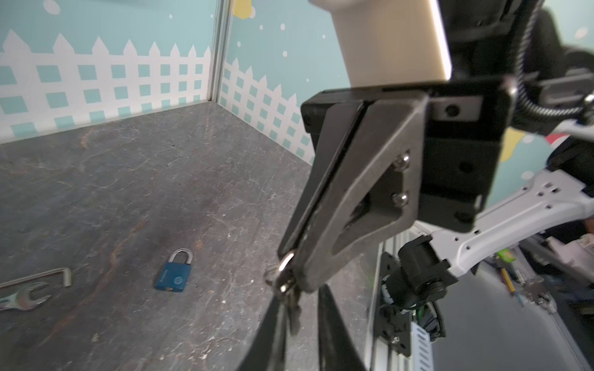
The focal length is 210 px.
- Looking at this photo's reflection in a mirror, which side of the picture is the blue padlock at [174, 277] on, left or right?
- Right
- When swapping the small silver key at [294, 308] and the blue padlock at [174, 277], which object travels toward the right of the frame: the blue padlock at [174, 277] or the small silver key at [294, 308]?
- The blue padlock
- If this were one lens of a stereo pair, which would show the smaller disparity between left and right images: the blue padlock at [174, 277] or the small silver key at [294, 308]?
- The blue padlock
